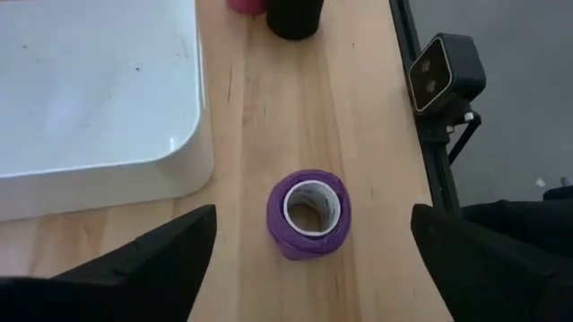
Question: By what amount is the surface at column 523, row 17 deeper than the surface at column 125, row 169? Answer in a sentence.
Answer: Seen from the camera, the surface at column 523, row 17 lies further off than the surface at column 125, row 169 by about 55.5 in.

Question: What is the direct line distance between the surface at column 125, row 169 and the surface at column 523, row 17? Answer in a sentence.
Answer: The 3D distance between the surface at column 125, row 169 and the surface at column 523, row 17 comes to 82.5 in.

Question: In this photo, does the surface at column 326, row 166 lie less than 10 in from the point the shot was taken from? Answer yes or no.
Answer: yes

